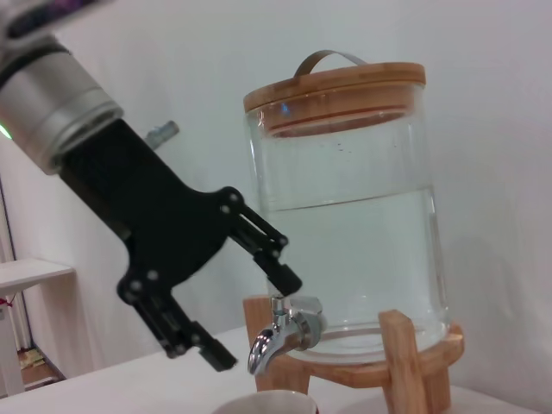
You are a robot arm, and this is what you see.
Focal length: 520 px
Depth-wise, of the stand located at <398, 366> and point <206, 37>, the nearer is the stand located at <398, 366>.
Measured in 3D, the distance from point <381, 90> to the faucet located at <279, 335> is 0.200 m.
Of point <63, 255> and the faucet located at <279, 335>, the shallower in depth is the faucet located at <279, 335>.
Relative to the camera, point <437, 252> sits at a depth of 0.425 m.
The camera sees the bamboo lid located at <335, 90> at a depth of 0.385 m.
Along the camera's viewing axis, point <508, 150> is 0.491 m out.
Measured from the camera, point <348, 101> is 0.388 m away.
